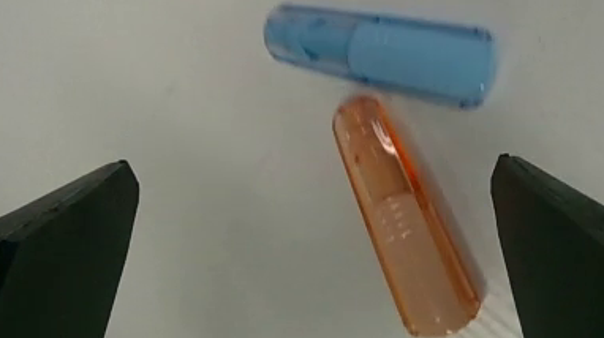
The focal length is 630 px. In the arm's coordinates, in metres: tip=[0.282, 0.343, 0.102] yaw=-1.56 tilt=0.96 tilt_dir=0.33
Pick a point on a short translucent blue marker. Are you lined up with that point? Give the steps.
Short translucent blue marker: pixel (435, 62)
Where the gripper would land if lowered vertically: (409, 149)
Error right in the image ≈ 0.012 m
Error up in the image ≈ 0.030 m
Image right, in the arm's axes = (cos(yaw), sin(yaw)) = (cos(-1.56), sin(-1.56)) = (0.011, -1.000)
Image up, in the arm's axes = (-sin(yaw), cos(yaw)) = (1.000, 0.011)
Move = error right · image right + error up · image up = 0.012 · (0.011, -1.000) + 0.030 · (1.000, 0.011) = (0.030, -0.012) m
Target = tip + move = (0.282, 0.343) + (0.030, -0.012) = (0.312, 0.331) m
Length of the move = √(0.030² + (-0.012)²) = 0.032 m
Lined up (within 0.02 m)? 0.032 ≥ 0.02, so no
